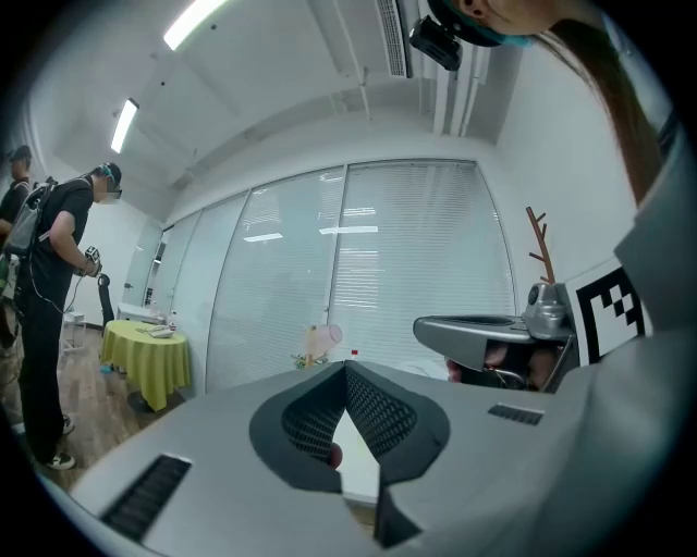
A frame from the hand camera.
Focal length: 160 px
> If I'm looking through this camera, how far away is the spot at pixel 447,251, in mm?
851 millimeters.
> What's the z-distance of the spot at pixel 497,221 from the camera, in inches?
31.9 inches.
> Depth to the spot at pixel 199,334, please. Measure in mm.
1145 millimeters.
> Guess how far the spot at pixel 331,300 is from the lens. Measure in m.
0.939 meters.
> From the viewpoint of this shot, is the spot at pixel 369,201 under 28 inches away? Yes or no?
No.
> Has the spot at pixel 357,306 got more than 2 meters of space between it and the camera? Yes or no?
No.
